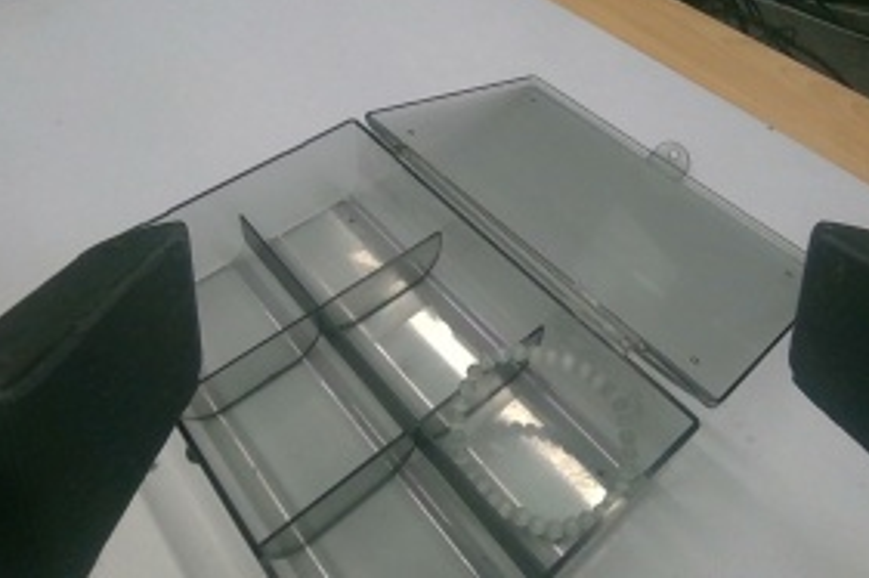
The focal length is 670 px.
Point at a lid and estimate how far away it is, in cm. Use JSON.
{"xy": [675, 276], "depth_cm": 29.1}
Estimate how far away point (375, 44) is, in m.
0.410
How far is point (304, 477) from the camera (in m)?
0.232
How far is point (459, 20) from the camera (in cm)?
43.0
